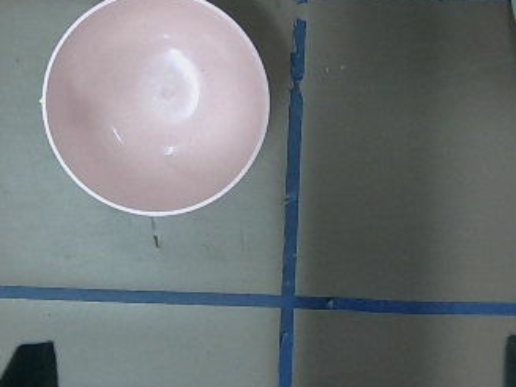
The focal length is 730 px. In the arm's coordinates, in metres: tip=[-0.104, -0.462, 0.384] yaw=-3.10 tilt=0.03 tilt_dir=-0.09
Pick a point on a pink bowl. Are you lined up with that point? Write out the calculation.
Pink bowl: pixel (157, 98)
Going straight down, the gripper lands at: (253, 135)
Offset right in the picture ≈ -0.069 m
Offset up in the picture ≈ 0.018 m
Picture right, in the arm's axes = (cos(yaw), sin(yaw)) = (cos(-3.10), sin(-3.10)) = (-0.999, -0.042)
Picture up, in the arm's axes = (-sin(yaw), cos(yaw)) = (0.042, -0.999)
Move = offset right × picture right + offset up × picture up = -0.069 × (-0.999, -0.042) + 0.018 × (0.042, -0.999) = (0.070, -0.015) m
Target = tip + move = (-0.104, -0.462) + (0.070, -0.015) = (-0.034, -0.477) m
Length of the move = √(0.070² + (-0.015)²) = 0.072 m
Lined up (within 0.02 m)? 0.072 ≥ 0.02, so no
